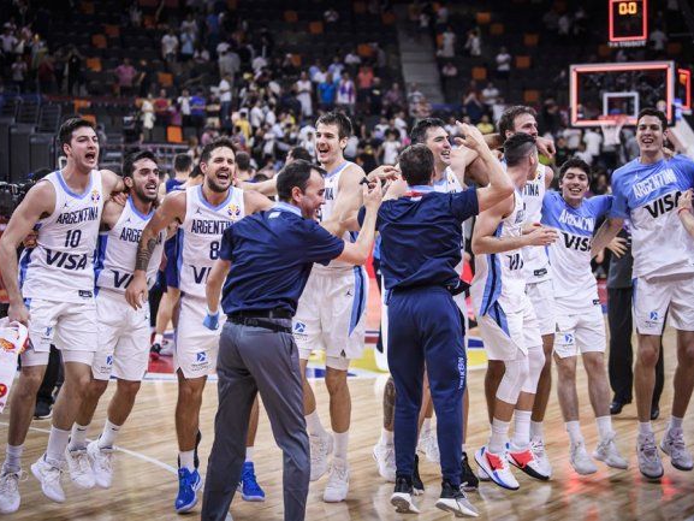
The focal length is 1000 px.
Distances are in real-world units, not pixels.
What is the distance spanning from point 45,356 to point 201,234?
127 cm

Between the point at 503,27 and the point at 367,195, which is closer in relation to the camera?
the point at 367,195

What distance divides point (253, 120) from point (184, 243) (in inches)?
650

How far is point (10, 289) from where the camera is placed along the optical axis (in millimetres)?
6107

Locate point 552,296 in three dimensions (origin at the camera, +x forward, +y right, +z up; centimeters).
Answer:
(720, 148, -26)

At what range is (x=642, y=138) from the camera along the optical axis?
716 centimetres

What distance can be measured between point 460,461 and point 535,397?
5.32 ft

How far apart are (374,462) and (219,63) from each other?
19.4 meters

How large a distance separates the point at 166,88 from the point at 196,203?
18.4 m

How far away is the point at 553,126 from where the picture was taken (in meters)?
25.3

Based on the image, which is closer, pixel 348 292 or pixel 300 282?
pixel 300 282

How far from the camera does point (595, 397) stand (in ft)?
23.6

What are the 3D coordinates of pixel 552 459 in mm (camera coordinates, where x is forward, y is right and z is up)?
(7442, 1531, -1477)

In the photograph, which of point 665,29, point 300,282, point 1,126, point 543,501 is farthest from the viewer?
point 665,29

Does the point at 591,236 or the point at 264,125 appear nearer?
the point at 591,236

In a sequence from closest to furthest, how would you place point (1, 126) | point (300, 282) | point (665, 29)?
1. point (300, 282)
2. point (1, 126)
3. point (665, 29)

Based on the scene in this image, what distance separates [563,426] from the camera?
8.50 meters

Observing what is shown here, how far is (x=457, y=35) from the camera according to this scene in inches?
1200

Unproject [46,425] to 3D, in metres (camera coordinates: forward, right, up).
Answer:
(8.60, -2.57, -1.41)

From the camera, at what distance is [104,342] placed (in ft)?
22.2

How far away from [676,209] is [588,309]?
3.12 ft

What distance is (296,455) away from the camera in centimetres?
517

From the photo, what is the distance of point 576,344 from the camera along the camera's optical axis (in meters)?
7.40
